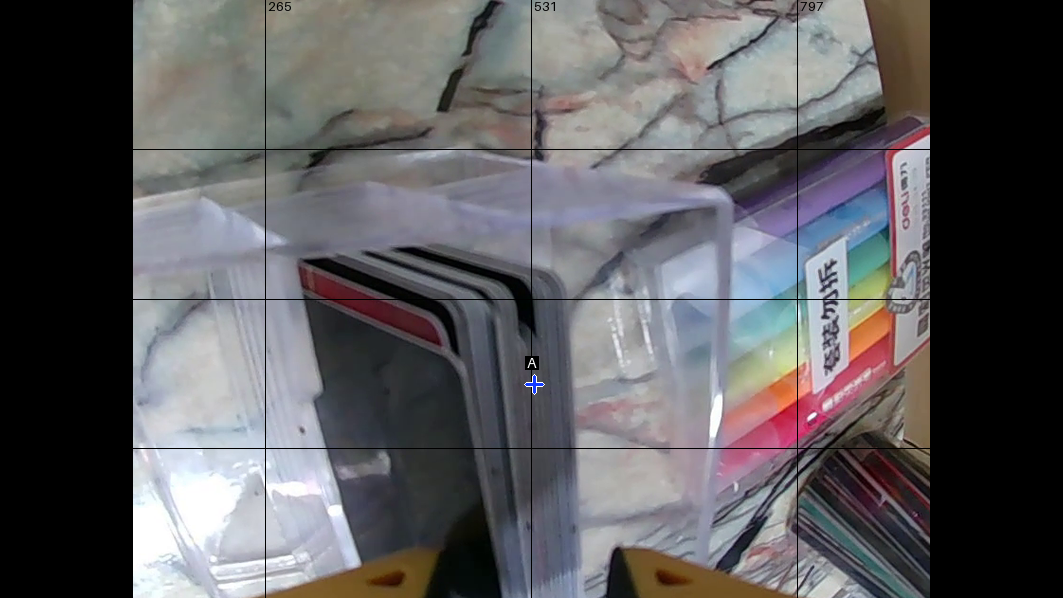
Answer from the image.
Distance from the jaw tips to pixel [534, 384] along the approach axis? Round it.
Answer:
1cm
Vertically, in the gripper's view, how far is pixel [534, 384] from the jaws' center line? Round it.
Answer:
up 2cm
